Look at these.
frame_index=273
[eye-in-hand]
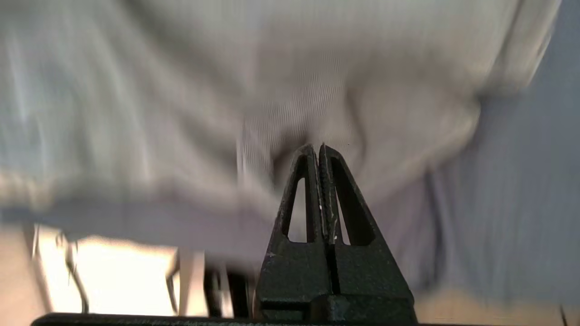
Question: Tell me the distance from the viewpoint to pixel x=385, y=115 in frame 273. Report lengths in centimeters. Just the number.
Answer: 20.6

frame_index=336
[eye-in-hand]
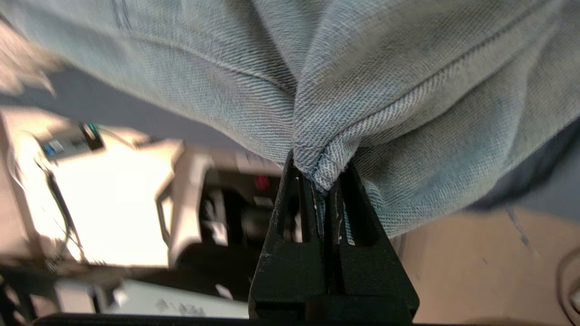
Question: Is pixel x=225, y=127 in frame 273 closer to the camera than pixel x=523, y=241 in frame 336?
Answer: Yep.

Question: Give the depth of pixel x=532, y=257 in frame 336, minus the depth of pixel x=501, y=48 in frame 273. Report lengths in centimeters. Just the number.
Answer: 51.1

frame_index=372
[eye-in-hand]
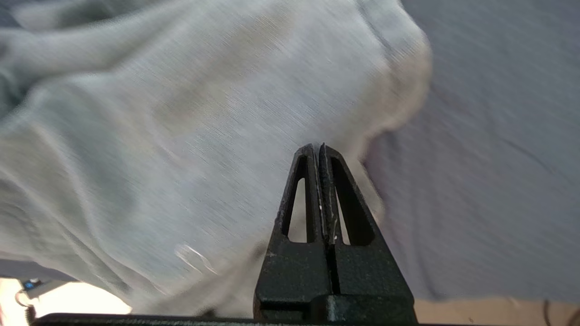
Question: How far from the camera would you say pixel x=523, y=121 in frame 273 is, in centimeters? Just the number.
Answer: 20.8

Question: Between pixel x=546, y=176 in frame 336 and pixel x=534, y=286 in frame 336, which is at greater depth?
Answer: pixel x=534, y=286 in frame 336

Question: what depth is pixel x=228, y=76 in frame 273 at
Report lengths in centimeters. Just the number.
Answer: 21.0

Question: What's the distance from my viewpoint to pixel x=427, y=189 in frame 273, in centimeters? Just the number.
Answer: 23.1

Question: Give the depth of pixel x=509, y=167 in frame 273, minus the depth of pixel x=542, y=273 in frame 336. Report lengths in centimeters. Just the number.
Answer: -48.2

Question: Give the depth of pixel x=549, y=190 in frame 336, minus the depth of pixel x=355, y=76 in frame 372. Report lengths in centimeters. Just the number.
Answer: 4.3

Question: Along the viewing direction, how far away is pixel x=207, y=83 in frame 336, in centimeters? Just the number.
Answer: 14.5

